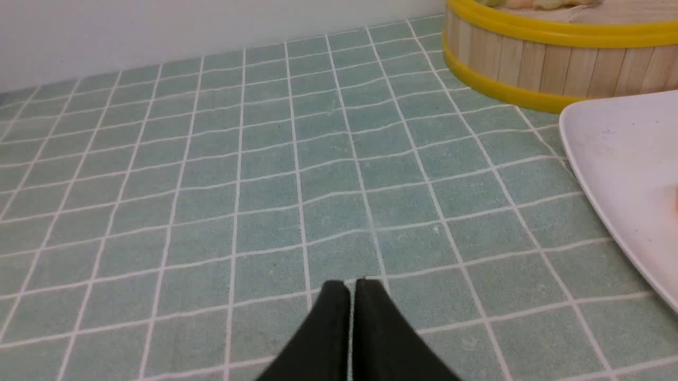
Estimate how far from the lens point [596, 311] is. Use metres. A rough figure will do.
0.26 metres.

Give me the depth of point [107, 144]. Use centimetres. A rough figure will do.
44 centimetres.

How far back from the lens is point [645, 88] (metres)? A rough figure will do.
0.36 metres.

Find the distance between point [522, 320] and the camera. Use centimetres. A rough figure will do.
26 centimetres.

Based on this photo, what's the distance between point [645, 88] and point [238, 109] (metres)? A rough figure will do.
0.34 metres.

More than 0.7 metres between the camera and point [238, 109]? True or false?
False.

